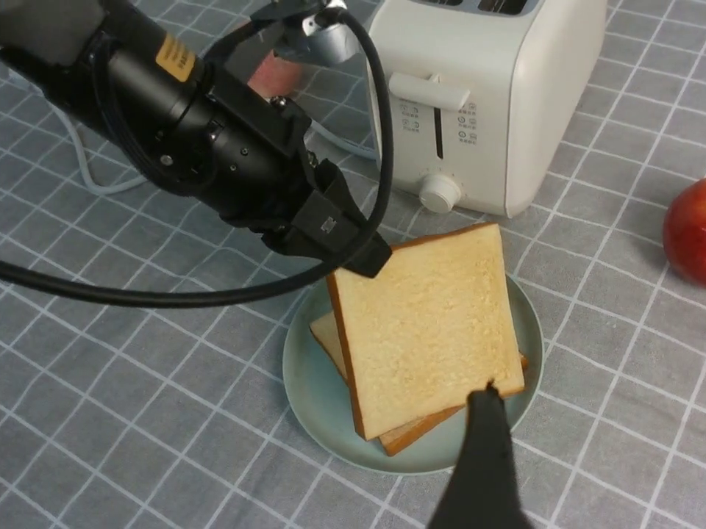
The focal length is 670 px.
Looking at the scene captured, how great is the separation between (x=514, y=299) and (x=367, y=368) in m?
0.134

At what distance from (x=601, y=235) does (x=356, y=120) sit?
26.2 cm

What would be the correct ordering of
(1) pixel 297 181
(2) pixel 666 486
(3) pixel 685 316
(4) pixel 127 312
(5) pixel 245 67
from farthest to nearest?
(4) pixel 127 312 → (3) pixel 685 316 → (2) pixel 666 486 → (5) pixel 245 67 → (1) pixel 297 181

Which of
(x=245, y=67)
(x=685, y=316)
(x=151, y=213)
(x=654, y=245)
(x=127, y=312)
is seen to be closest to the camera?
(x=245, y=67)

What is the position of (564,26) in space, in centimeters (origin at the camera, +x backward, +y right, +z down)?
(-45.0, 14.3, -16.1)

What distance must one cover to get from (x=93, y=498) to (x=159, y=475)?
47mm

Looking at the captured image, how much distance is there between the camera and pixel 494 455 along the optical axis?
0.299ft

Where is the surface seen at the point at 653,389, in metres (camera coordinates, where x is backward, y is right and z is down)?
(-0.439, 0.202, 0.084)

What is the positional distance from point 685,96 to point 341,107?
31.9 centimetres

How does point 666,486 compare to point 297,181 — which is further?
point 666,486

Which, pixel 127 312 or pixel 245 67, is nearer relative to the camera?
pixel 245 67

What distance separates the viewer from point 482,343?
43.4cm

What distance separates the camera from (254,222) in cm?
35.8

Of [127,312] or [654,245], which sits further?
[127,312]

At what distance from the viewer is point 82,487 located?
0.479 metres

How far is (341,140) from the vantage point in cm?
63.0

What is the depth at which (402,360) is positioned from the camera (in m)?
0.426

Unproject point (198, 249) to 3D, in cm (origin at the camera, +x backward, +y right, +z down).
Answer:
(-59.0, -13.4, -1.3)

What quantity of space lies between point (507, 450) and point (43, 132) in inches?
29.29

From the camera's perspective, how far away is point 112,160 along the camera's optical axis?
0.682 meters

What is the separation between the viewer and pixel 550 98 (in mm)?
463

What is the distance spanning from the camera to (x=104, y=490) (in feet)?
1.557

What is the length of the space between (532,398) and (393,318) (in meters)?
0.108
